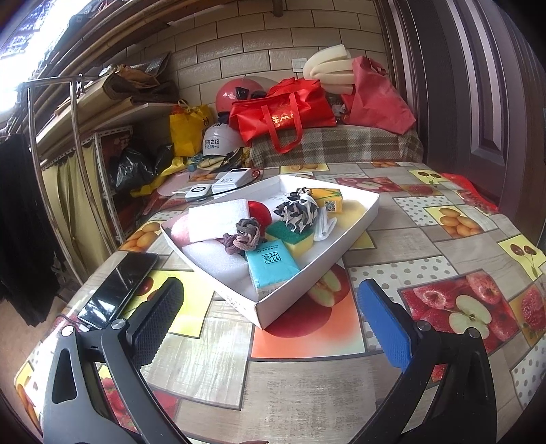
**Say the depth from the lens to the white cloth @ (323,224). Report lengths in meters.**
0.277 meters

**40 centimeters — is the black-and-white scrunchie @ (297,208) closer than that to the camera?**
yes

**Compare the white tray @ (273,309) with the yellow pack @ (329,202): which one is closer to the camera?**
the white tray

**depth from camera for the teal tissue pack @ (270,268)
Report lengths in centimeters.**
21.4 centimeters

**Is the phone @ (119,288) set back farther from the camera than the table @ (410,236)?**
no

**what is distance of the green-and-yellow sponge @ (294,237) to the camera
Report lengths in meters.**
0.261 meters

